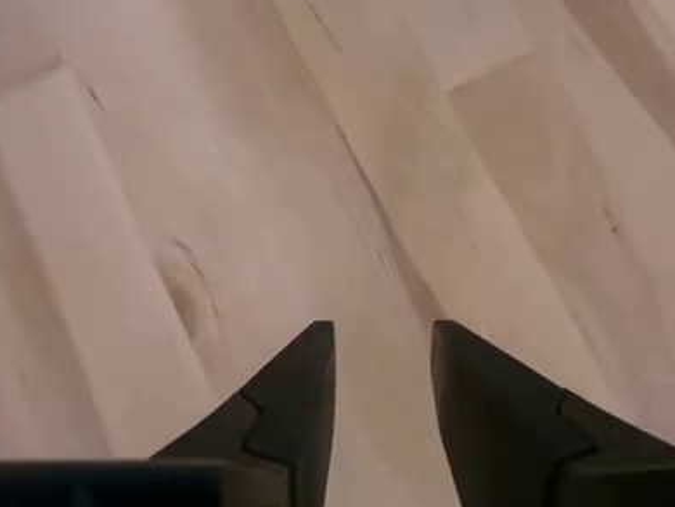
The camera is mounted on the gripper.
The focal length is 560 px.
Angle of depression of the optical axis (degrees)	82
